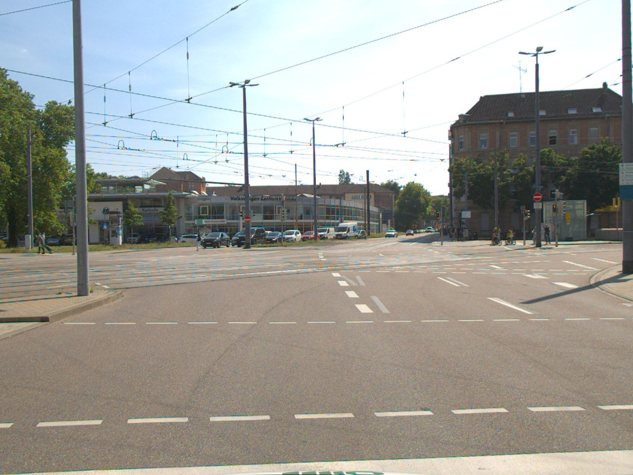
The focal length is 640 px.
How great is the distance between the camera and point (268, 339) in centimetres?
929

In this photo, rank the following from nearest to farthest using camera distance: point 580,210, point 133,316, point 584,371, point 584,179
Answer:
point 584,371, point 133,316, point 580,210, point 584,179

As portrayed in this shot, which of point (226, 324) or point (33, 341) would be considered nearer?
point (33, 341)

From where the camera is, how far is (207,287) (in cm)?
1769

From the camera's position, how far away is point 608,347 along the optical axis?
8918 millimetres

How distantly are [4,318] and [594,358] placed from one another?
9053 millimetres

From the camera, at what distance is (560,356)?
8258mm

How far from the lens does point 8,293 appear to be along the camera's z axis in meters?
16.4

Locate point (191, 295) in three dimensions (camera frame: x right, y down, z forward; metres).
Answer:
(-3.06, 1.36, 15.58)

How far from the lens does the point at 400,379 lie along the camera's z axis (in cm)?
679

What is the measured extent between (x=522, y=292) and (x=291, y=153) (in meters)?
19.3

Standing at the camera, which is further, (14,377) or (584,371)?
(584,371)

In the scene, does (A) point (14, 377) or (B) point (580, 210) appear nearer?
(A) point (14, 377)

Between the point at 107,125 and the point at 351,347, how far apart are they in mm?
18419

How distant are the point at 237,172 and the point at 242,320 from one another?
40.9 metres

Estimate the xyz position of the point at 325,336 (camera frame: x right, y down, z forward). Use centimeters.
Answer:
(13, 145, 985)

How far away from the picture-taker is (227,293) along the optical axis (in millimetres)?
16228

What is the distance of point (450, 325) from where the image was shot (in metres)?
11.0

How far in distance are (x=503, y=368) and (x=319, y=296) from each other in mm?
8522

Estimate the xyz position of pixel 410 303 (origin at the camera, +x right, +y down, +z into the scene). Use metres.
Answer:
(2.09, 1.41, 14.31)

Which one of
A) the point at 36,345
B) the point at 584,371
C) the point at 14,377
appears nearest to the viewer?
the point at 14,377

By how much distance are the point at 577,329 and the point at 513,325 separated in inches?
40.3

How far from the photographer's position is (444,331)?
1038 cm
